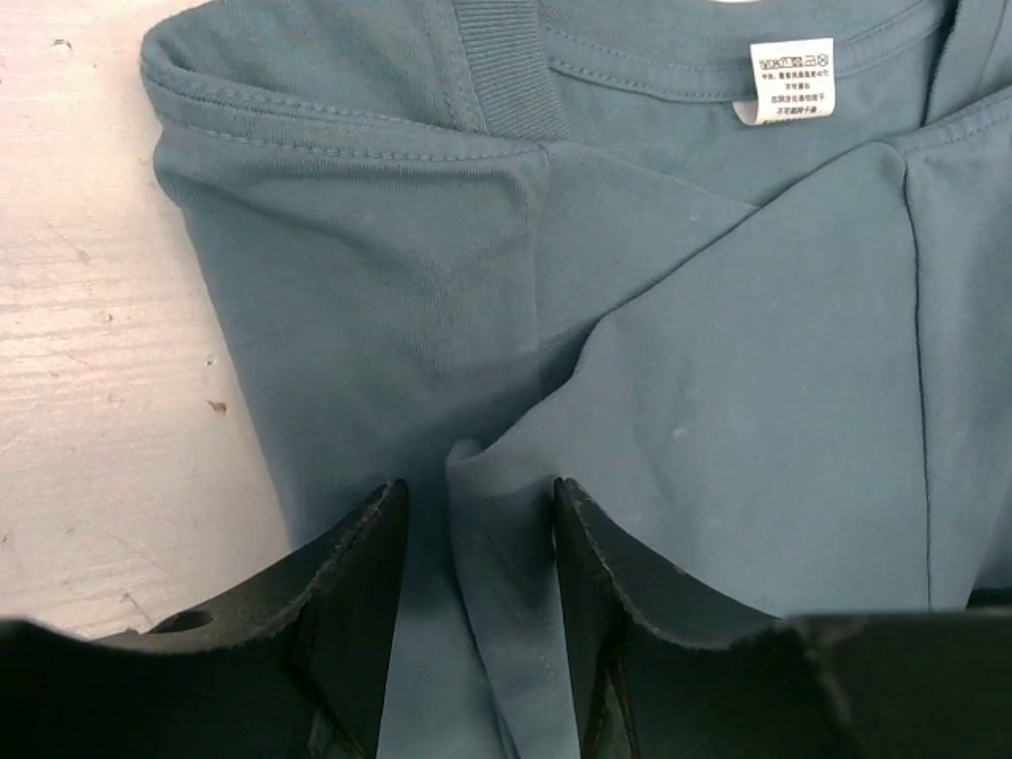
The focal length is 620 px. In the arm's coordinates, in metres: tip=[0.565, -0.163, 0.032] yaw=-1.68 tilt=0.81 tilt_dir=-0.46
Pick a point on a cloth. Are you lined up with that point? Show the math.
Cloth: pixel (497, 225)
Where the gripper would land if lowered vertically: (482, 486)
Gap right in the image: about 0.004 m
Gap up in the image: about 0.062 m
Image right, in the arm's axes = (cos(yaw), sin(yaw)) = (cos(-1.68), sin(-1.68)) = (-0.109, -0.994)
Image up, in the arm's axes = (-sin(yaw), cos(yaw)) = (0.994, -0.109)
Move = gap right * image right + gap up * image up = 0.004 * (-0.109, -0.994) + 0.062 * (0.994, -0.109) = (0.061, -0.011) m
Target = tip + move = (0.565, -0.163) + (0.061, -0.011) = (0.626, -0.174) m
Length of the move = sqrt(0.061^2 + (-0.011)^2) = 0.062 m
Lined up (within 0.02 m)? 0.062 >= 0.02, so no
